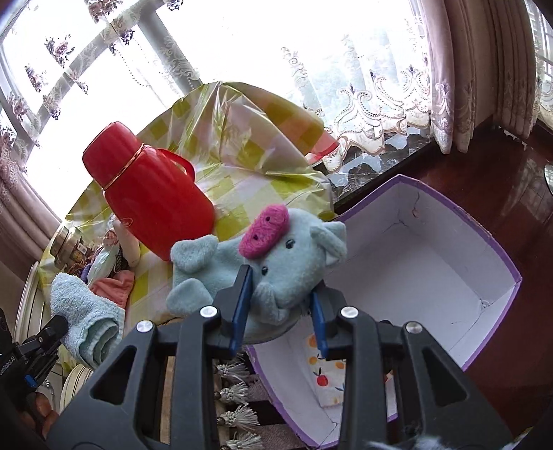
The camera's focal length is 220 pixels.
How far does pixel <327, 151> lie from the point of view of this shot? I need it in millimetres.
534

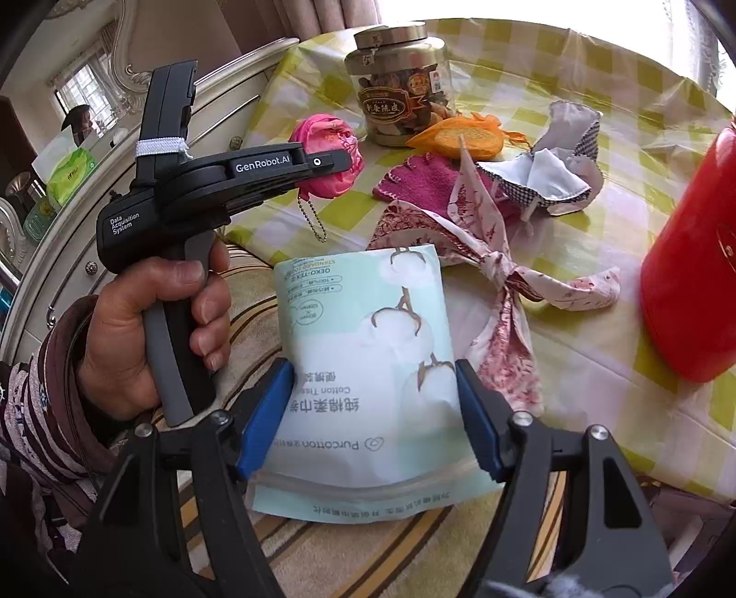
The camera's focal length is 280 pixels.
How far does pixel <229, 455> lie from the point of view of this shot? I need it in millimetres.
62

